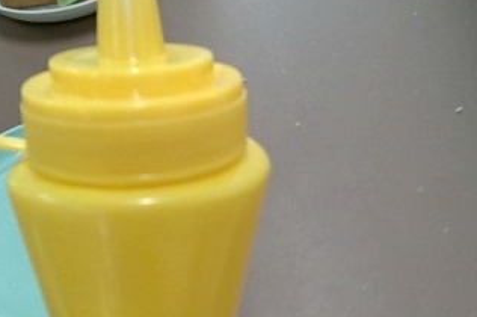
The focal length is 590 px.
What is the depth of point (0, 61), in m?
0.55
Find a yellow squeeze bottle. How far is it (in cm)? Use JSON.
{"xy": [139, 180], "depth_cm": 8.1}
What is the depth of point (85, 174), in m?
0.08
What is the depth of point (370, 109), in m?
0.46
